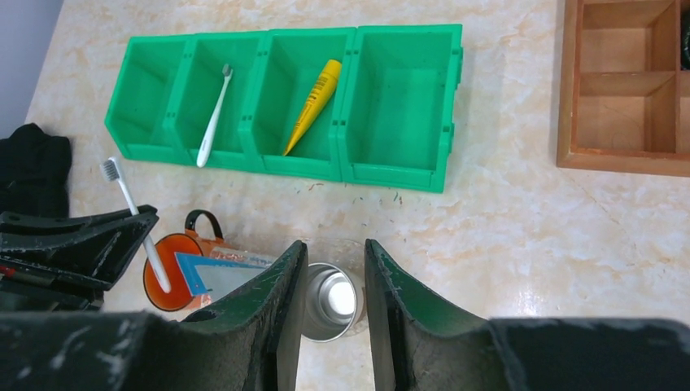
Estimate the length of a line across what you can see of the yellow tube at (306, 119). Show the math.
Real span ≈ 13.8 cm
Edges: (290, 151), (338, 61)
Apparent span = √((338 - 290)² + (151 - 61)²) = 102 px
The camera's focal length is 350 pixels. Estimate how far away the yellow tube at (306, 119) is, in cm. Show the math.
Depth = focal length × real span / apparent span = 350 × 13.8 / 102 = 47.4 cm
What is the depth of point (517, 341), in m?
0.032
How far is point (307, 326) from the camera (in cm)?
36.8
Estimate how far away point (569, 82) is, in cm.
37.7
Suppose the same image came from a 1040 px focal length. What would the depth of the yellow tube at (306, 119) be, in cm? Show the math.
Depth = focal length × real span / apparent span = 1040 × 13.8 / 102 = 140.7 cm
